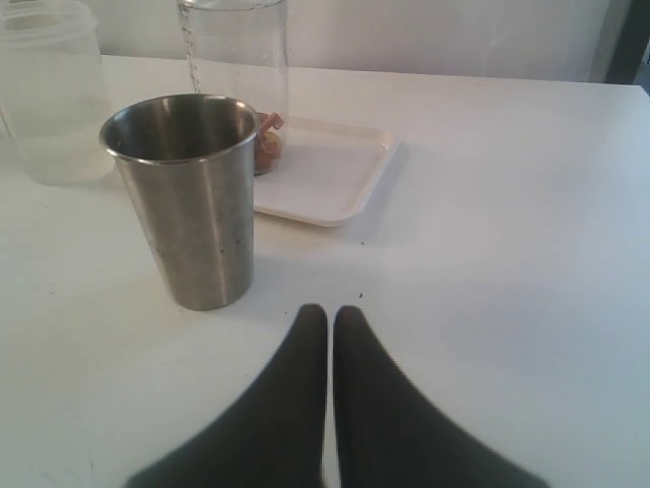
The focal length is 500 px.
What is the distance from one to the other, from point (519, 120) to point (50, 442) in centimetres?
53.1

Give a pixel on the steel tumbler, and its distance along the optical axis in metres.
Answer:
(189, 198), 0.268 metres

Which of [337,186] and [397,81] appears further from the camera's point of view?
[397,81]

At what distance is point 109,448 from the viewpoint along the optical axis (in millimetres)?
260

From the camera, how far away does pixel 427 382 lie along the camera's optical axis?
0.29 meters

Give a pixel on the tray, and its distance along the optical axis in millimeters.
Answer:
(331, 178), 472 millimeters

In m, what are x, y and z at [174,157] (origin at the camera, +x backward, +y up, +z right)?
(-0.323, 0.042, -0.096)

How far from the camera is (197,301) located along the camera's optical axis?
331 mm

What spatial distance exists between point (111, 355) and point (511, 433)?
23.4 centimetres

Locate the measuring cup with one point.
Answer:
[235, 61]

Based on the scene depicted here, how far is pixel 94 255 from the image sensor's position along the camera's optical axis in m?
0.39

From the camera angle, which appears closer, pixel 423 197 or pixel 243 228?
pixel 243 228

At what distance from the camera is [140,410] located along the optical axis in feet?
0.91

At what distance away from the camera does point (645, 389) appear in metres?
0.28

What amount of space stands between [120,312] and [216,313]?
0.07 meters

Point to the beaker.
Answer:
(52,95)

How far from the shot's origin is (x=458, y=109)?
1.973 ft

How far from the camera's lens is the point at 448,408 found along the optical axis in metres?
0.28

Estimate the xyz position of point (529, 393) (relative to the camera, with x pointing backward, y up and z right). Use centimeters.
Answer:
(-28.2, -9.6, 11.5)

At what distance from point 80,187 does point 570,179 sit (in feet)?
1.49

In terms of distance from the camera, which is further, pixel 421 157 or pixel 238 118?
pixel 421 157
